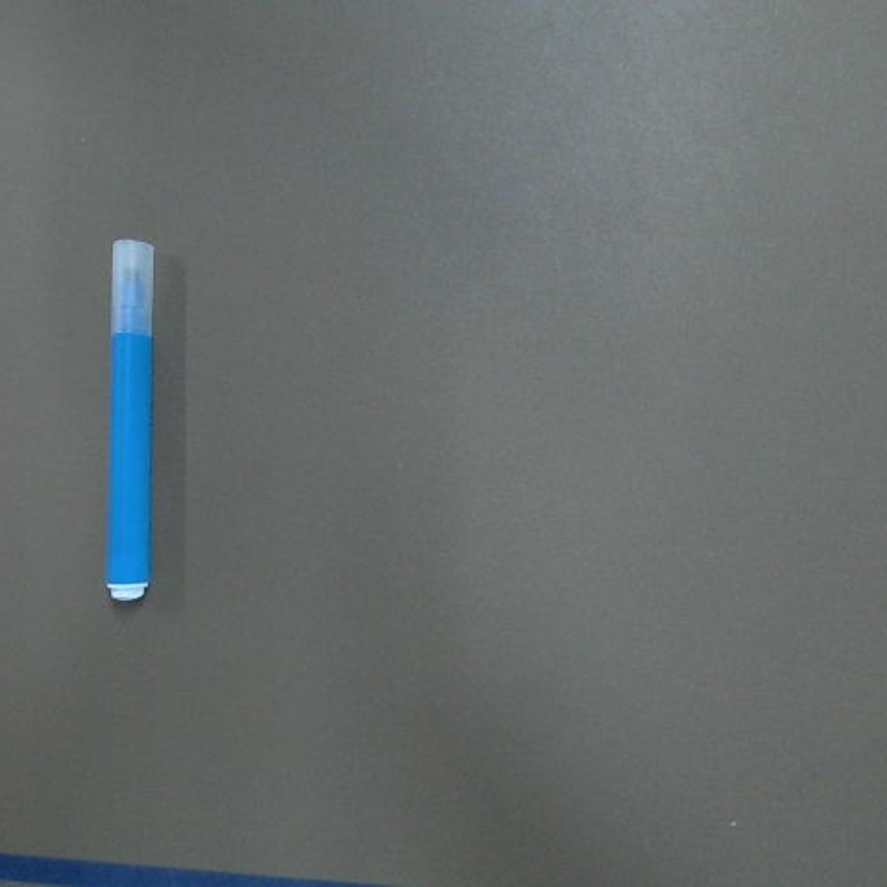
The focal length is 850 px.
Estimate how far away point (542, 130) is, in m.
0.313
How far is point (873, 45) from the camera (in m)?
0.299
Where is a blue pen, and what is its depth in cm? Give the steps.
Location: (128, 509)
Edge pixels: (127, 599), (134, 241)
Span in the image = sqrt((134 - 127)^2 + (599 - 241)^2) = 358 px
Physical span: about 13.4 cm
Depth = focal length * physical span / span in the image = 850 * 13.4 / 358 = 31.8 cm
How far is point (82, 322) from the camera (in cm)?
33.3
